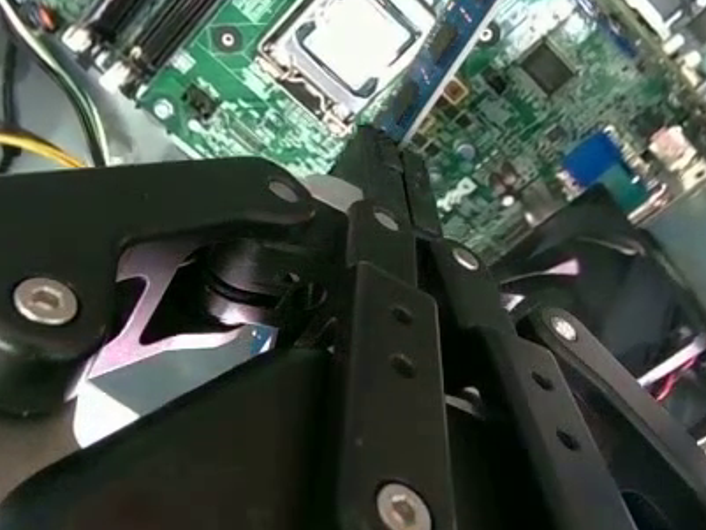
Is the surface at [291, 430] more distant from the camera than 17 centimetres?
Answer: No.
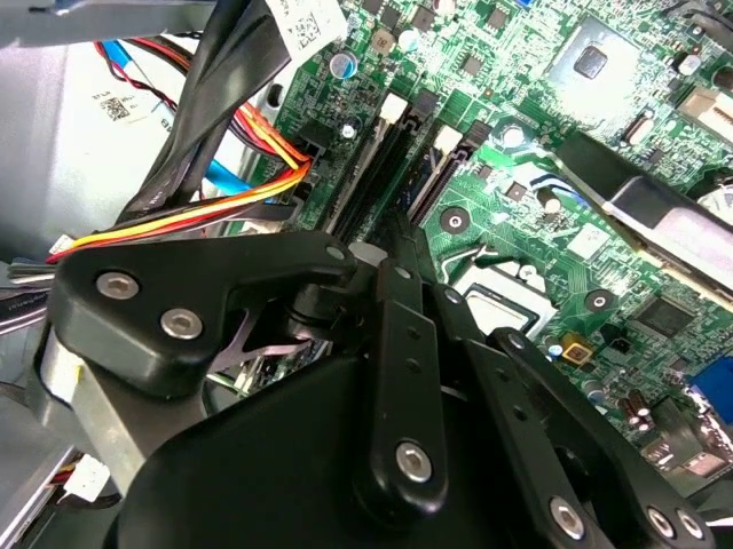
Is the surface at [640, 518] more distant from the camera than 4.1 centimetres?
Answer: Yes.
